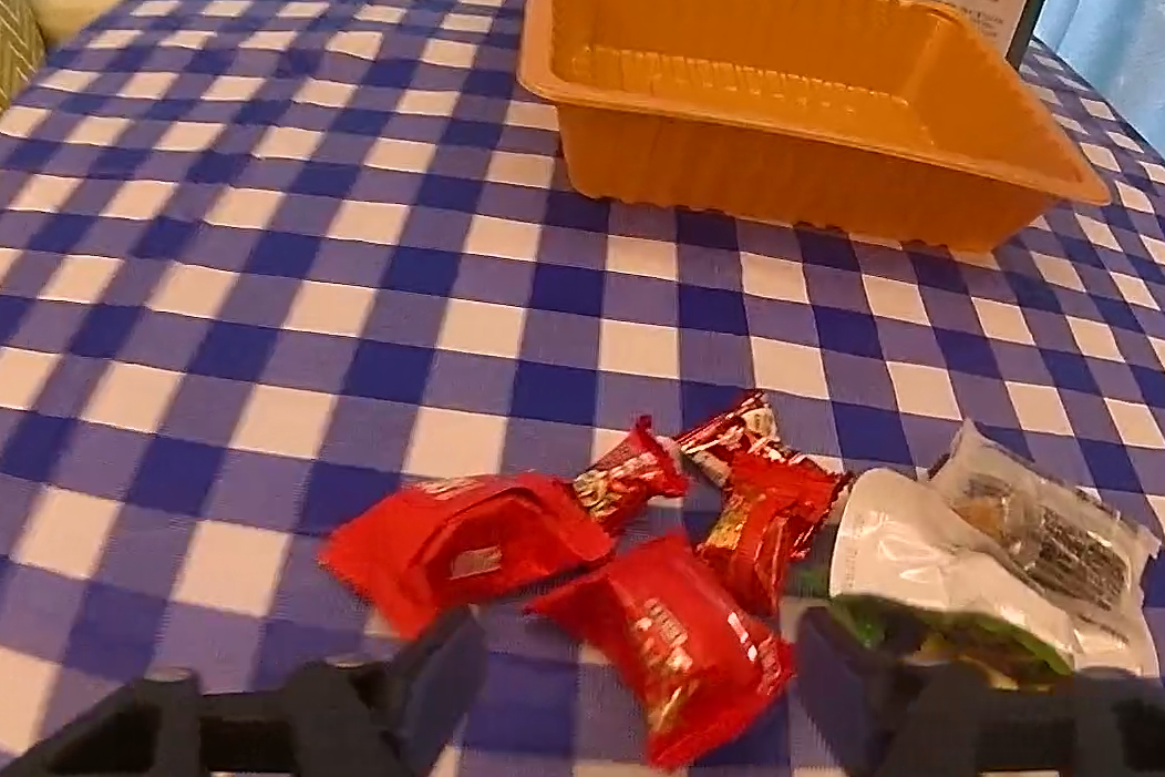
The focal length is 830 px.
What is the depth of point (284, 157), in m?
0.34
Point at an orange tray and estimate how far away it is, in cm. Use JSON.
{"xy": [705, 82], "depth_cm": 45.5}
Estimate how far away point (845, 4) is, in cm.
45.4
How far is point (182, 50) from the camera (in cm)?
40.1
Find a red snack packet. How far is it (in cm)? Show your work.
Position in the image: (705, 667)
Opposite edges: (608, 564), (741, 733)
Size in pixels = sqrt((741 - 608)**2 + (733 - 564)**2) = 215 px
Actual size ~ 5.2 cm
Distance = focal length * actual size / size in pixels = 830 * 5.2 / 215 = 20.1 cm
